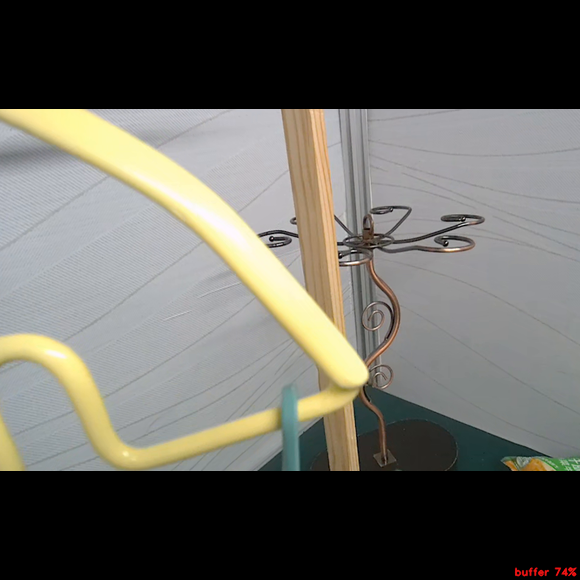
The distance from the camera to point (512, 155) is fifty-one centimetres.
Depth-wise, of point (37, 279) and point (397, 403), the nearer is point (37, 279).
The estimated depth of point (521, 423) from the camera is fifty-nine centimetres.
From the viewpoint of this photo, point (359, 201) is sixty-eight centimetres away.
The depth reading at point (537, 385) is fifty-six centimetres.
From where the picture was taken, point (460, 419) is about sixty-eight centimetres away.
